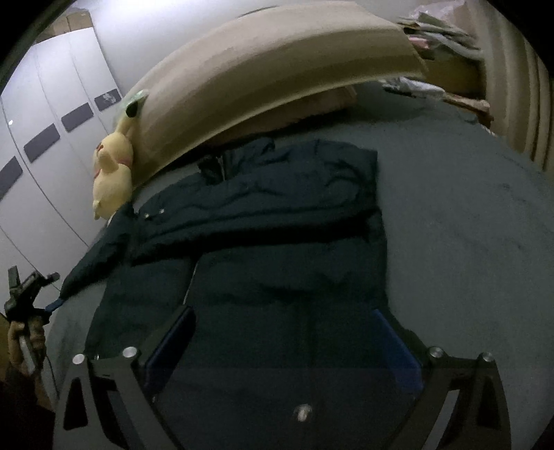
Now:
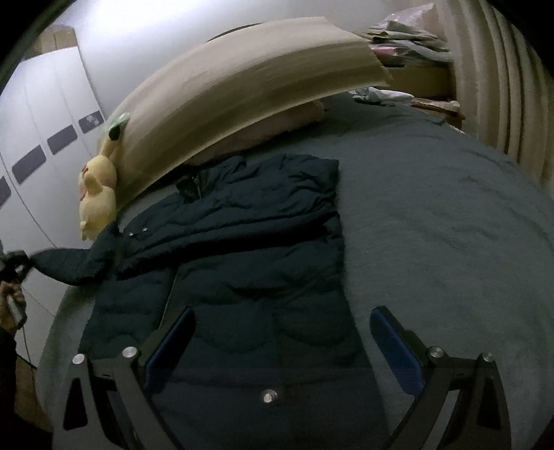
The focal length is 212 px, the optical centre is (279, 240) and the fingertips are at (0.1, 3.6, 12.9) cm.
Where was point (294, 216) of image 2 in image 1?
[333, 209]
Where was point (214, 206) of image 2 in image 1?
[241, 191]
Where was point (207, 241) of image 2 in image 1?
[233, 230]
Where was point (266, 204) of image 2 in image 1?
[301, 193]
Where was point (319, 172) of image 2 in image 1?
[358, 162]
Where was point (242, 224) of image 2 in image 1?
[274, 213]
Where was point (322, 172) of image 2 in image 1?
[361, 163]
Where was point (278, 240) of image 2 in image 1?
[317, 234]
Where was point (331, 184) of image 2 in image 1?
[371, 176]
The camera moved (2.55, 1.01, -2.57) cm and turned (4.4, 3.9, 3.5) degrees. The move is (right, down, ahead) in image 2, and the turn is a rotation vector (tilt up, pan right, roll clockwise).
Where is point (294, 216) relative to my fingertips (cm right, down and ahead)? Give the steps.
In image 1: (333, 209)
Lens distortion: too large to triangulate
Estimated depth ≈ 26.7 cm
Right of the camera = (x - centre x) × depth / focal length = (294 - 279) × 26.7 / 212 = 1.9 cm
Down from the camera = (y - centre y) × depth / focal length = (216 - 240) × 26.7 / 212 = -3.0 cm
From the fingertips = (right, down, depth) - fingertips = (1.9, -3.0, 26.7) - (0.1, 3.6, 12.9) = (1.8, -6.6, 13.8) cm
Is that point where the fingertips would close? no
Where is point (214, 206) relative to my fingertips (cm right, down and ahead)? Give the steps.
In image 1: (241, 191)
Lens distortion: too large to triangulate
Estimated depth ≈ 34.9 cm
Right of the camera ≈ -11.2 cm
Down from the camera ≈ -5.8 cm
From the fingertips = (right, down, depth) - fingertips = (-11.2, -5.8, 34.9) - (0.1, 3.6, 12.9) = (-11.3, -9.4, 22.0) cm
Is that point where the fingertips would close? no
